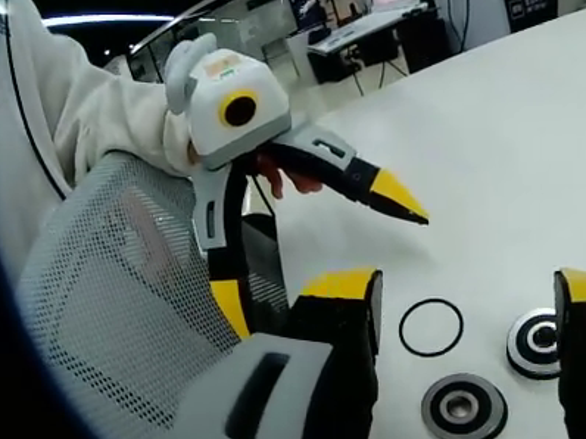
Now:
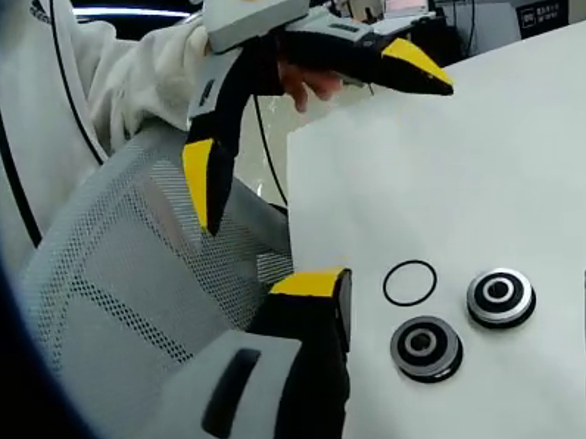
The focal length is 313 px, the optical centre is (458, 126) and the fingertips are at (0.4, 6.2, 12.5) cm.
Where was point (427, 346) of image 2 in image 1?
[468, 412]
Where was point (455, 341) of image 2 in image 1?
[499, 401]
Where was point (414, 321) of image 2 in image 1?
[447, 381]
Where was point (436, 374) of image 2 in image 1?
out of view
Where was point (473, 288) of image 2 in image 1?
[513, 335]
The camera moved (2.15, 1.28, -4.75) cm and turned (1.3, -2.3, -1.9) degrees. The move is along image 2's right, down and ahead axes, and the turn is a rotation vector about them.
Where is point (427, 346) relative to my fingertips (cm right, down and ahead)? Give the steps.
Same point in image 1: (468, 412)
Lens distortion: too large to triangulate
Depth by eye ≈ 14.7 cm
Right of the camera ≈ -1.8 cm
Down from the camera ≈ 12.6 cm
Offset = (right, down, depth) − fingertips = (-1.8, 12.6, 14.7) − (0.4, 6.2, 12.5) = (-2.2, 6.4, 2.2) cm
Between the fingers? no
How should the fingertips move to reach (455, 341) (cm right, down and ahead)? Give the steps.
Same point in image 1: (499, 401)
Lens distortion: too large to triangulate
Depth by eye ≈ 15.2 cm
Right of the camera ≈ -0.2 cm
Down from the camera ≈ 12.5 cm
Offset = (right, down, depth) − fingertips = (-0.2, 12.5, 15.2) − (0.4, 6.2, 12.5) = (-0.6, 6.3, 2.7) cm
Between the fingers? no
